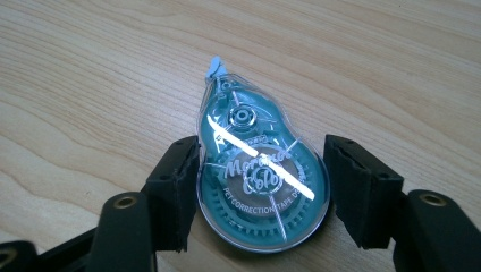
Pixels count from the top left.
the teal correction tape dispenser measured width: 4.1 cm
the teal correction tape dispenser major axis length: 5.9 cm
lens-to-teal correction tape dispenser distance: 8.0 cm
